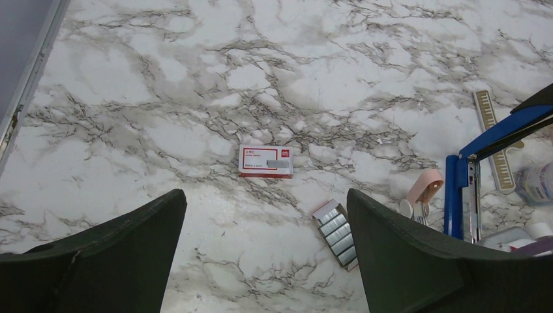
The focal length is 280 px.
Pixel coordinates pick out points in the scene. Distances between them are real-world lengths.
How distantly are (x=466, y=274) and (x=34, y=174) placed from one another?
438 millimetres

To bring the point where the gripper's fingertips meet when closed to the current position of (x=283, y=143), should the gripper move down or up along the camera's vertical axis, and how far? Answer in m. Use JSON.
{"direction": "up", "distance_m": 0.040}

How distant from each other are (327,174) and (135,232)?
0.30m

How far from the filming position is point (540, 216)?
0.39 meters

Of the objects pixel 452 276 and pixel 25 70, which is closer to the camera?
pixel 452 276

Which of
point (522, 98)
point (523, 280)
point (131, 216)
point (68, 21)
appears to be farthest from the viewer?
point (522, 98)

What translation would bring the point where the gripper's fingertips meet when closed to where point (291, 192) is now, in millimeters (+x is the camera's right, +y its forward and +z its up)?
(23, 214, -23)

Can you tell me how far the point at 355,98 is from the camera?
0.40 m

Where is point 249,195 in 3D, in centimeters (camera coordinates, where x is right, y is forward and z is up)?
(-3.7, 35.7, -4.5)

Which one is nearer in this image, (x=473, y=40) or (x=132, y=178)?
(x=132, y=178)

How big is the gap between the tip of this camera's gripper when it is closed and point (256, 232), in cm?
21.2

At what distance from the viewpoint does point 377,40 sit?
42.4 centimetres

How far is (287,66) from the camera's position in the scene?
401 millimetres

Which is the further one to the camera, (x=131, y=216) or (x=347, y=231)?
(x=347, y=231)

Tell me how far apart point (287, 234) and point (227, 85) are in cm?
21.4

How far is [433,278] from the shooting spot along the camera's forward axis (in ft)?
0.22

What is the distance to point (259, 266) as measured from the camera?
0.34m

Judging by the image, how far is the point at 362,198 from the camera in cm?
12.6

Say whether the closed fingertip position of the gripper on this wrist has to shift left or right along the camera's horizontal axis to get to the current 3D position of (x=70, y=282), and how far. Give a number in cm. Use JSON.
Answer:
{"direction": "left", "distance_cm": 4.2}

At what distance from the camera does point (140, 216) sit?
0.10 meters

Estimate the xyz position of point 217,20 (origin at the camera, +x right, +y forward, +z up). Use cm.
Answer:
(-8.9, 40.6, 20.2)

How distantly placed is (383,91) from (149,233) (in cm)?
38.2

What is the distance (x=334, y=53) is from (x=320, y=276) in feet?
1.01

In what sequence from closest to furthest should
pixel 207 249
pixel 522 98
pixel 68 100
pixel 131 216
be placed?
pixel 131 216 < pixel 207 249 < pixel 68 100 < pixel 522 98

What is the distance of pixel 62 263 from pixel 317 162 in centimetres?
32.7

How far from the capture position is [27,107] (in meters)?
0.35

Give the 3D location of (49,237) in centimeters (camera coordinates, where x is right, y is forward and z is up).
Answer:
(-26.7, 32.6, -9.0)
